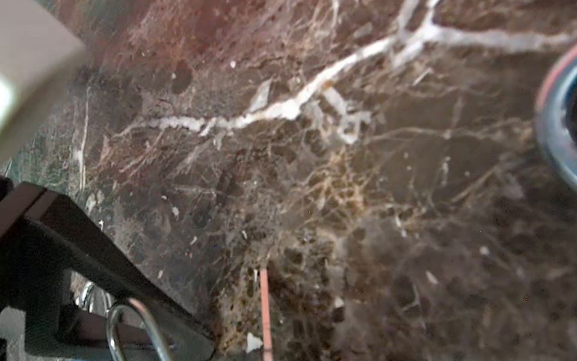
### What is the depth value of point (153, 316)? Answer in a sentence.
I'd say 13.5 cm.

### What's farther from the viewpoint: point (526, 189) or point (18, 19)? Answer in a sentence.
Point (526, 189), it's more distant.

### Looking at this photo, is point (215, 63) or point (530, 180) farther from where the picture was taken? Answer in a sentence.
Point (215, 63) sits farther back.

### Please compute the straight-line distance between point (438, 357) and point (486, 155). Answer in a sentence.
That's roughly 4.6 cm.

